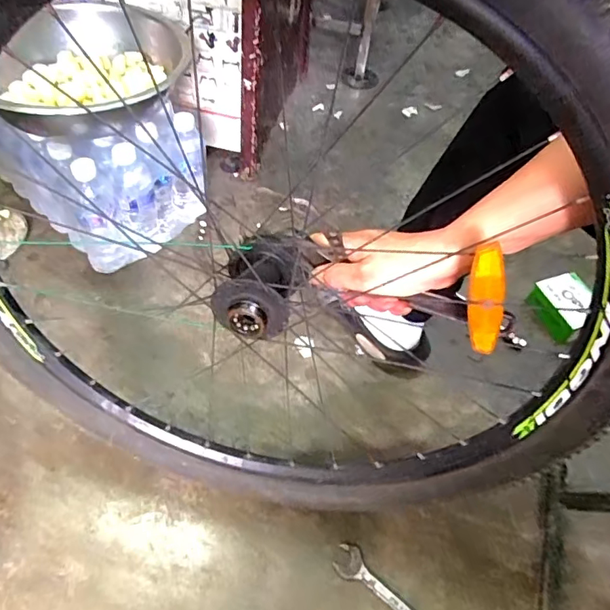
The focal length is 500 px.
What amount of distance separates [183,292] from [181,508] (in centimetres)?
34.4

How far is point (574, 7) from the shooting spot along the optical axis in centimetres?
23.5

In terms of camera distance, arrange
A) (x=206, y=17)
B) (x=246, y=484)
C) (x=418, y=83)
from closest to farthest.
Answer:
(x=246, y=484) → (x=206, y=17) → (x=418, y=83)

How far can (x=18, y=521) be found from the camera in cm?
62.9

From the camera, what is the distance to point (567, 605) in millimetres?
649

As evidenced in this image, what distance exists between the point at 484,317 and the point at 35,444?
588mm

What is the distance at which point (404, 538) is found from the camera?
66.9 centimetres

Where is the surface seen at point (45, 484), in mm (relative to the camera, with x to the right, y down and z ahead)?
(-319, 212, 651)

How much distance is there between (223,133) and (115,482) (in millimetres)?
669

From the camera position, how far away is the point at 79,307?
2.647 ft

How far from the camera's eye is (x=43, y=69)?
0.780 m

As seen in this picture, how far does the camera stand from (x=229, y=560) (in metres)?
0.636

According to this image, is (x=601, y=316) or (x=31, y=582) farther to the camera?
(x=31, y=582)

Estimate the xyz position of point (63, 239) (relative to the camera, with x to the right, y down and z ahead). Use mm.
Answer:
(-428, -123, 874)

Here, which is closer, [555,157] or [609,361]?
[555,157]

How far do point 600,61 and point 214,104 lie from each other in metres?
0.825

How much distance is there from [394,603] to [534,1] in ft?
2.020

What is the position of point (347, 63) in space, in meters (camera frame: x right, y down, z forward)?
(0.117, -0.672, 1.305)

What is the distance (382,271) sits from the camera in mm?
436

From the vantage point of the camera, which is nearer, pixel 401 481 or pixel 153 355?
pixel 401 481

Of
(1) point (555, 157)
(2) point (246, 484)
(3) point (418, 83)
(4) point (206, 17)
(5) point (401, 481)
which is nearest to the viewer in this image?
(1) point (555, 157)

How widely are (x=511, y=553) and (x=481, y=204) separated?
0.468 meters

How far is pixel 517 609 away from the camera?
635mm
